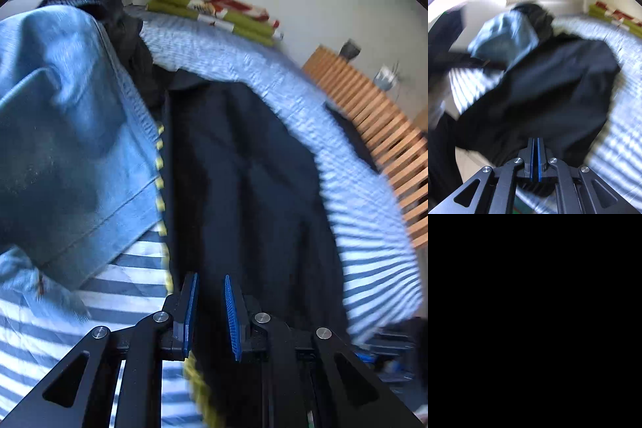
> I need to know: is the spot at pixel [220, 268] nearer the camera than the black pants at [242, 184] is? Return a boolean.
true
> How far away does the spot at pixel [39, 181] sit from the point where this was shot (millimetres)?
103 mm
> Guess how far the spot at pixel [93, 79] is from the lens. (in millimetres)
115 mm
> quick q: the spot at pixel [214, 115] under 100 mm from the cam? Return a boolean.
false
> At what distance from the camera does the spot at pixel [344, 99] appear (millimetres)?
835 mm
